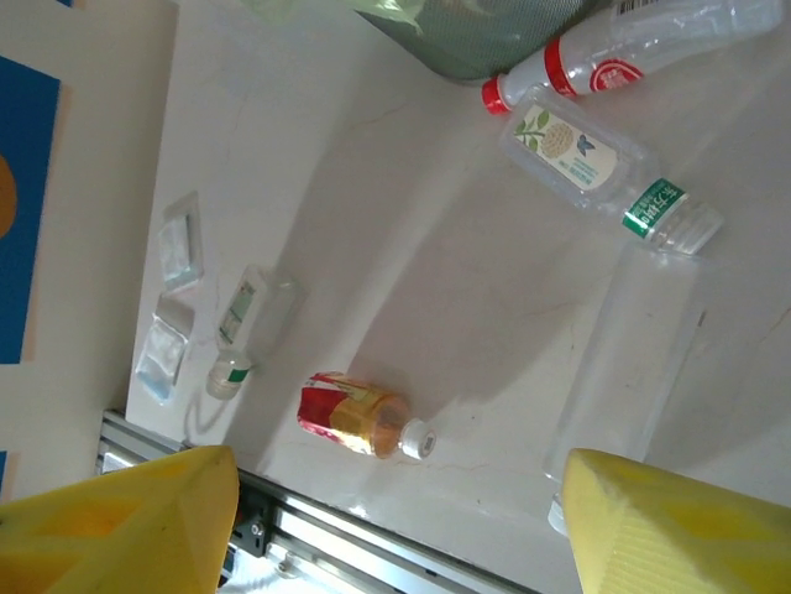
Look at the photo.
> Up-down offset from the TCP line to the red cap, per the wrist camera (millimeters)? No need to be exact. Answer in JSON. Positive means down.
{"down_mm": -42}
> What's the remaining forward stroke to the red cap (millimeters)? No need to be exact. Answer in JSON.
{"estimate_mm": 380}
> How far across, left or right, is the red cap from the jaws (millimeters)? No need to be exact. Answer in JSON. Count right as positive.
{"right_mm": 78}
